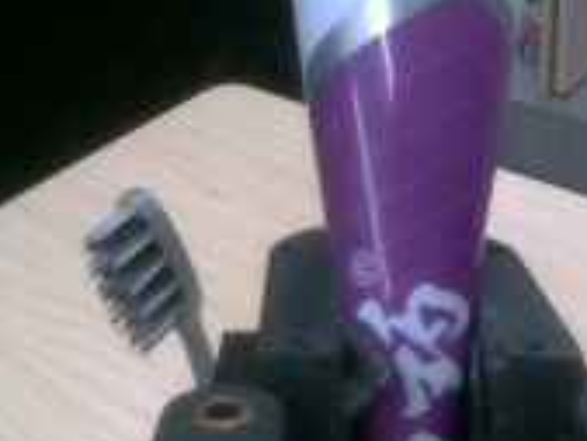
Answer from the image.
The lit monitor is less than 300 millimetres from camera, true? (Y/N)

not found

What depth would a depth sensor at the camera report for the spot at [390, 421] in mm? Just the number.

78

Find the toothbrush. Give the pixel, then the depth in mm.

[151, 279], 146 millimetres

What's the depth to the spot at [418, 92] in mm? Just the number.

76

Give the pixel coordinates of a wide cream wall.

can't see any wide cream wall

